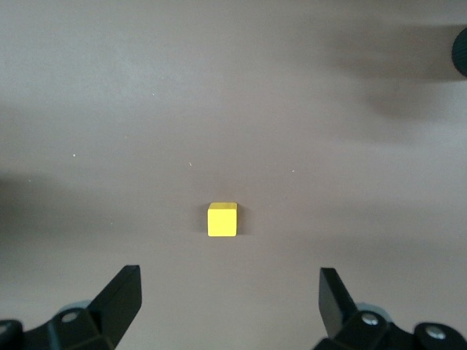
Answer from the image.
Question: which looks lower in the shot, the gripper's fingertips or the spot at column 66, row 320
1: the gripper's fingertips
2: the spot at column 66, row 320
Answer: 2

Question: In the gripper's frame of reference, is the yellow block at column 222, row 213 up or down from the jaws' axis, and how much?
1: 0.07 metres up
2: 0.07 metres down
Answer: 2

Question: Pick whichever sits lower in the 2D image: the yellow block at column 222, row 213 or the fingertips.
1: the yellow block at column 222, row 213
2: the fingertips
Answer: 2

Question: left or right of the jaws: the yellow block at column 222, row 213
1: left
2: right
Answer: 1

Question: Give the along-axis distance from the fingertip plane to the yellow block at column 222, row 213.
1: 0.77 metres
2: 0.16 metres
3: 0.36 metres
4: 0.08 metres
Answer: 3

